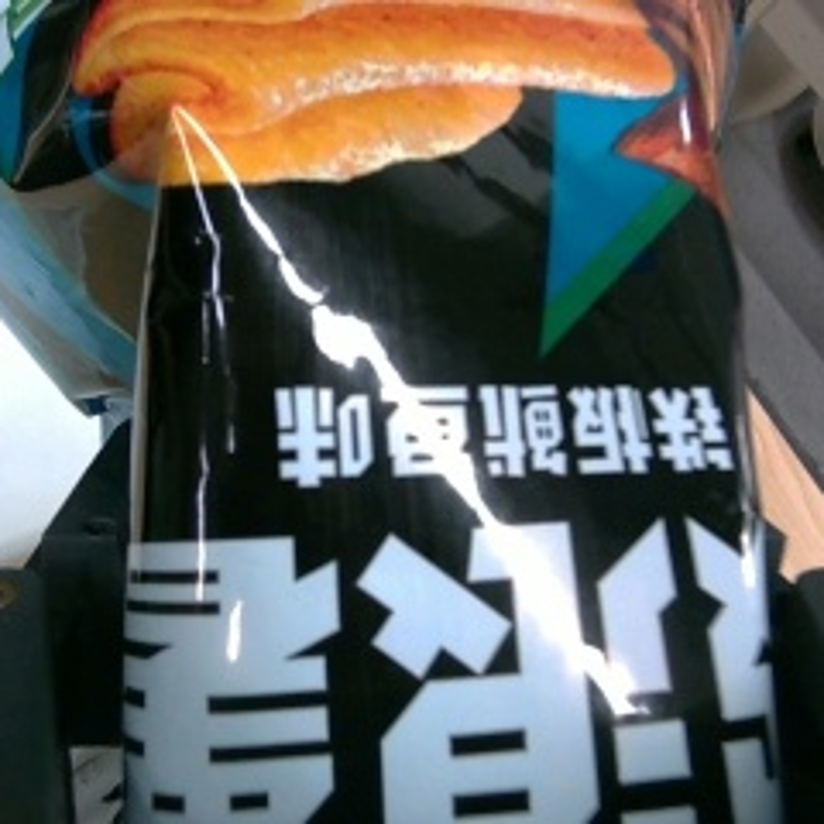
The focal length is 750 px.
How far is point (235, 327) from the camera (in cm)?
6.3
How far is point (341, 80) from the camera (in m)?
0.066
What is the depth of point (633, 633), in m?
0.063
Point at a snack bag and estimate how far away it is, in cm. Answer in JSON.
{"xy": [444, 609], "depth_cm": 6.1}
